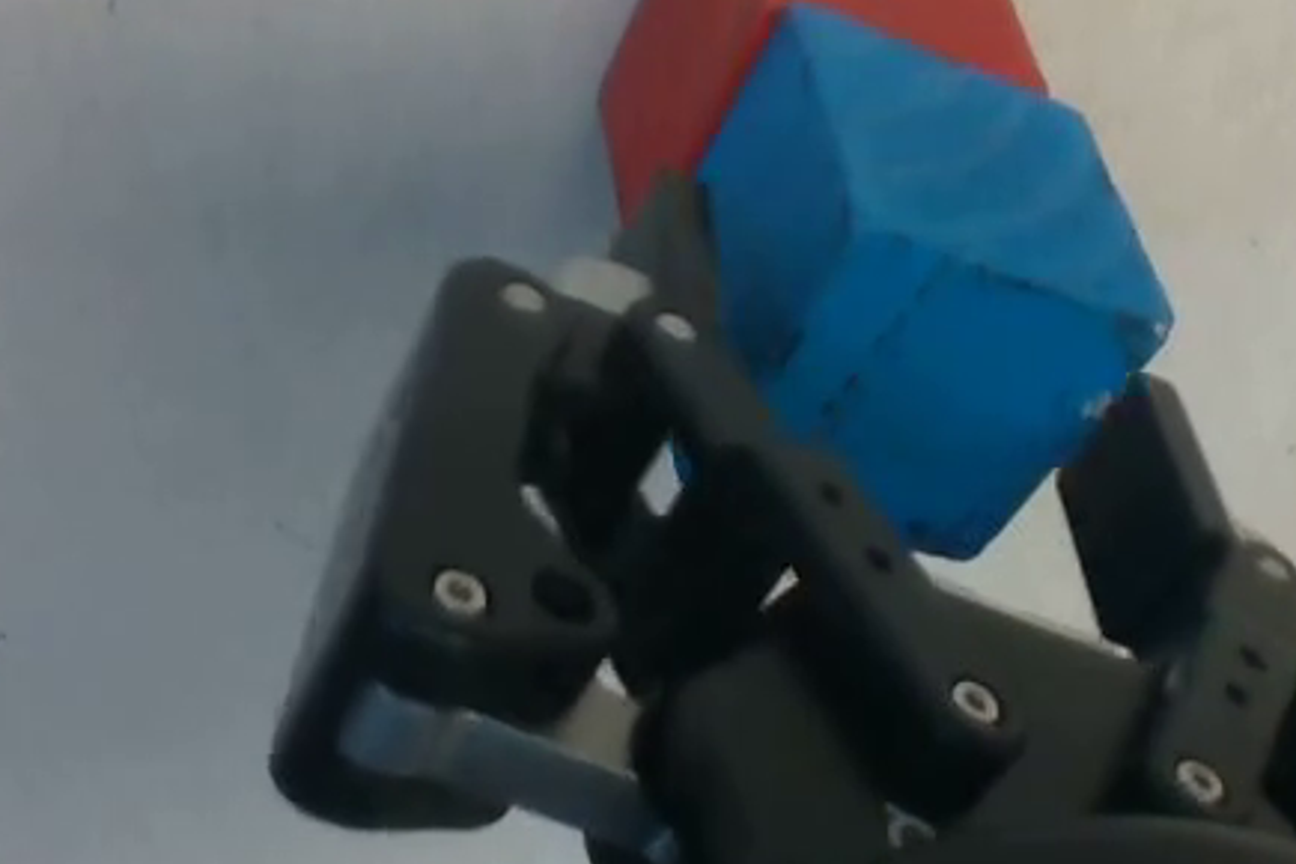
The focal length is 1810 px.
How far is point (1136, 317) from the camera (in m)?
0.227
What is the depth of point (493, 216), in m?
0.328
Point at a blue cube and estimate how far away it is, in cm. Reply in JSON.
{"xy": [942, 296], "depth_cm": 22.2}
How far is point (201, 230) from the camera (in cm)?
32.4
